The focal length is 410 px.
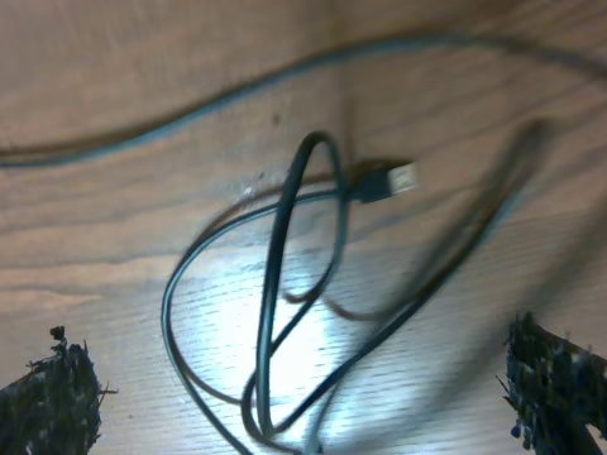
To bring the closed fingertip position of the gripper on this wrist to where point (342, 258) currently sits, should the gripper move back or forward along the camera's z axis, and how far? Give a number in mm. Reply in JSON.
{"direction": "forward", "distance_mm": 132}

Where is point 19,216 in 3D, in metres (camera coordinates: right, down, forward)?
(-0.170, -0.006, 0.238)

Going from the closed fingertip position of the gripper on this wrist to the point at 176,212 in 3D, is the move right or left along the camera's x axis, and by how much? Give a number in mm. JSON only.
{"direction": "left", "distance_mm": 68}

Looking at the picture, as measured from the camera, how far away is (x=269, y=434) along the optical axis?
0.27 meters

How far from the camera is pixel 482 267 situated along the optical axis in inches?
8.70

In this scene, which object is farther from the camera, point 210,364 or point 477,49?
point 210,364

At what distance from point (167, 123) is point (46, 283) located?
132mm

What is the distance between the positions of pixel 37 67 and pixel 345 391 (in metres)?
0.25

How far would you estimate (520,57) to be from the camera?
19.0cm

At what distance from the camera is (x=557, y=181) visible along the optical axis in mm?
204

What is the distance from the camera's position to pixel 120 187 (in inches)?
8.91

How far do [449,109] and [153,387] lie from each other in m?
0.24

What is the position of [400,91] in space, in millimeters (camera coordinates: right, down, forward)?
(47, -66, 199)

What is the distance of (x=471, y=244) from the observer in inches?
8.57

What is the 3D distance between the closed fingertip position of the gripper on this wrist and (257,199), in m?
0.14

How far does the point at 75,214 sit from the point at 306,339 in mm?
154

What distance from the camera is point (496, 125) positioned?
0.20 metres

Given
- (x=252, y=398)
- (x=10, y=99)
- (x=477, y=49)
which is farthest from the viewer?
(x=252, y=398)

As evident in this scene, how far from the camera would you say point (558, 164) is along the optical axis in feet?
0.66

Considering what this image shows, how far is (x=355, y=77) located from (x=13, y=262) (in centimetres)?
23.2

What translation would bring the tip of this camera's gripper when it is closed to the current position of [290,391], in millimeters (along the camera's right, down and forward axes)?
(-5, 68, 161)

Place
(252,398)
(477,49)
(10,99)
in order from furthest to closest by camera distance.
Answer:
1. (252,398)
2. (10,99)
3. (477,49)

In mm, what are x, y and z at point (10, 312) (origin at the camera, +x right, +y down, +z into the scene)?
(-191, 56, 259)

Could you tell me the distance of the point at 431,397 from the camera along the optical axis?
248 millimetres

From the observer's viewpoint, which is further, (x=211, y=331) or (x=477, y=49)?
(x=211, y=331)

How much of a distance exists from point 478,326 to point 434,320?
24 millimetres
